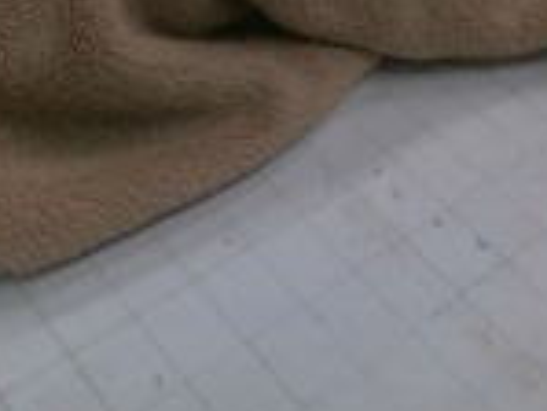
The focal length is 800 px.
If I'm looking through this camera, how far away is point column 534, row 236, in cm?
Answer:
24.2 centimetres
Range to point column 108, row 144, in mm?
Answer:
225 millimetres
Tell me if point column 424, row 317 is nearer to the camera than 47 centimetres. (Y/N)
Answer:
Y
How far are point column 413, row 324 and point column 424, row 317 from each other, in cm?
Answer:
0.4 centimetres
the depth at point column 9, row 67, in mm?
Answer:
215 millimetres
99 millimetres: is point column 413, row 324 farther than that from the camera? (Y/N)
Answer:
Y
